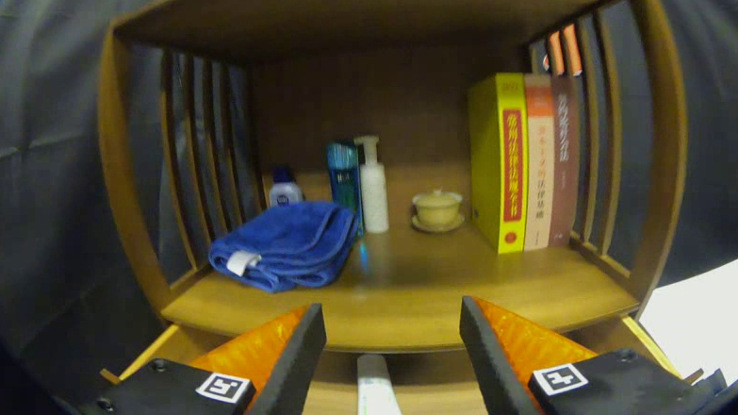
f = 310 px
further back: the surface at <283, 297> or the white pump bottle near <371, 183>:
the white pump bottle near <371, 183>
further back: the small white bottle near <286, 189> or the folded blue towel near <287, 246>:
the small white bottle
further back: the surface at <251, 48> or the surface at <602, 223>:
the surface at <251, 48>
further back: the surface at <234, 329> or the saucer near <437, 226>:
the saucer near <437, 226>
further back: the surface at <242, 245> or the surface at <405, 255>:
the surface at <405, 255>
